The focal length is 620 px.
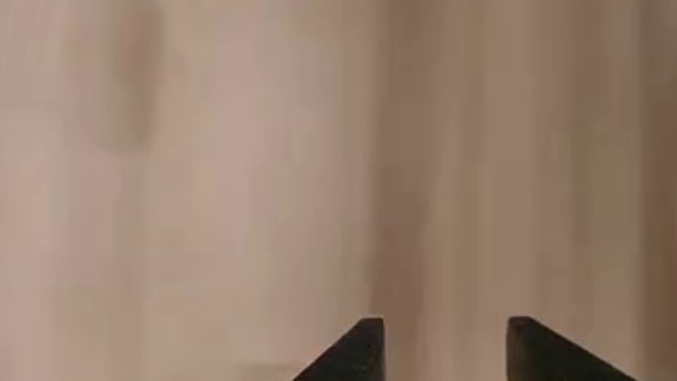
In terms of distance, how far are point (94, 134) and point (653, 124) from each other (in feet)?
0.98

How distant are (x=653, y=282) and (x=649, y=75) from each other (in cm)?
11.7

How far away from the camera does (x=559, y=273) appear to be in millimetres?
322

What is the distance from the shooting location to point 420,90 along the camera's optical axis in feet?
1.08

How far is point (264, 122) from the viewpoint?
0.33 metres

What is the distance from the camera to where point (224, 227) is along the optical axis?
0.32m

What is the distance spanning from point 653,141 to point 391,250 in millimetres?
160

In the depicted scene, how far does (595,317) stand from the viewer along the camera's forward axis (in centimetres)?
32.0

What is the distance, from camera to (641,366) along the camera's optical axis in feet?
1.04

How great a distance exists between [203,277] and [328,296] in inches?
2.52

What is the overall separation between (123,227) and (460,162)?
17.6 centimetres

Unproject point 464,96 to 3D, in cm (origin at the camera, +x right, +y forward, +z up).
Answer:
(6.8, 33.0, 5.0)

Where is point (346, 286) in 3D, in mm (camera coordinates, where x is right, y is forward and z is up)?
(5, 317, -50)

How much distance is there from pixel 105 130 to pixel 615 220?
272mm

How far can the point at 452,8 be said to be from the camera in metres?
0.34

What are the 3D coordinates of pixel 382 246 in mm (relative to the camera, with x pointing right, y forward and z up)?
(24, 320, -30)

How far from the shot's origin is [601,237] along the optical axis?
325 millimetres

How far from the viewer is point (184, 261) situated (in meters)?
0.32
